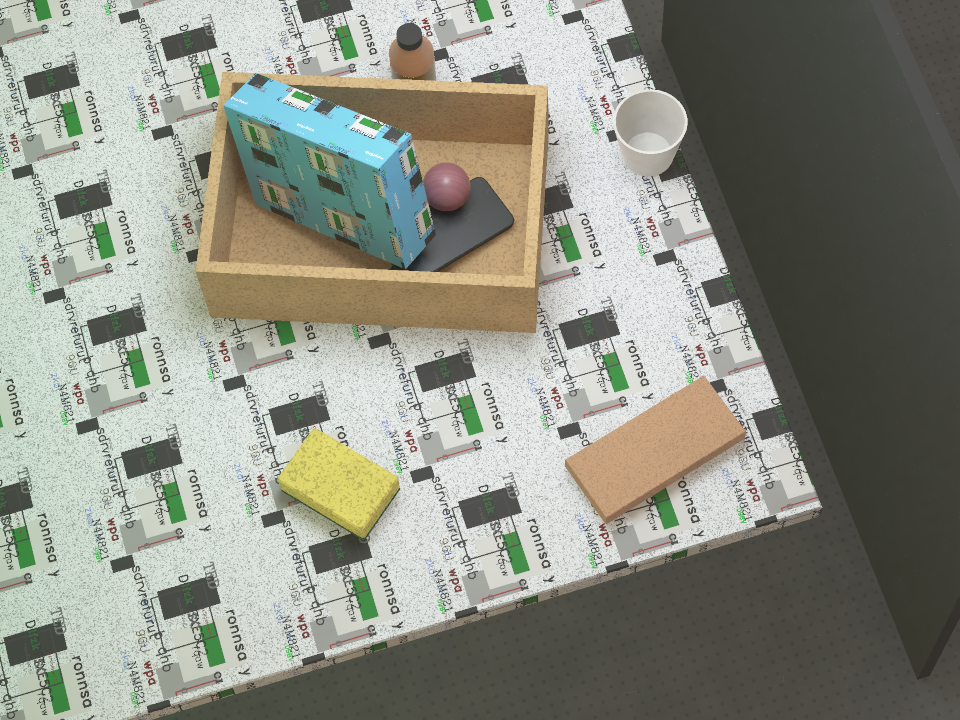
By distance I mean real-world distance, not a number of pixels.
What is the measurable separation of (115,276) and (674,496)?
707mm

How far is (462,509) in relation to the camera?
2.541m

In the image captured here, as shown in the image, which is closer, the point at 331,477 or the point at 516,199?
the point at 331,477

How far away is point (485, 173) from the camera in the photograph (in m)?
2.711

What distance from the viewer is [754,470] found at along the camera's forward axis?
2548 millimetres

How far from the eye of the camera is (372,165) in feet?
8.100

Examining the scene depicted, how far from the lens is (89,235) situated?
2.699 metres

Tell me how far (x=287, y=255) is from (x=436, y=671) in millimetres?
951

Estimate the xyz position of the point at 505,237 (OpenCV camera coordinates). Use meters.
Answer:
(0.030, -0.144, 2.675)

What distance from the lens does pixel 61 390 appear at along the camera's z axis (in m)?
2.617

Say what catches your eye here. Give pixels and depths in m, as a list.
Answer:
- ball (446, 186): 2.617 m
- box (331, 169): 2.527 m

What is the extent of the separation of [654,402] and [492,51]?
1.657ft

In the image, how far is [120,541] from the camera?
2.539m

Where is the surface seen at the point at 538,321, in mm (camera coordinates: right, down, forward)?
(68, -45, 2632)

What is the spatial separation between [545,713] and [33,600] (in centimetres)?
107.3

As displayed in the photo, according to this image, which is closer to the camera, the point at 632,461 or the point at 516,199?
the point at 632,461

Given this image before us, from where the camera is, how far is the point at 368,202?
2530mm

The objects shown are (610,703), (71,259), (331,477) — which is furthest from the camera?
(610,703)
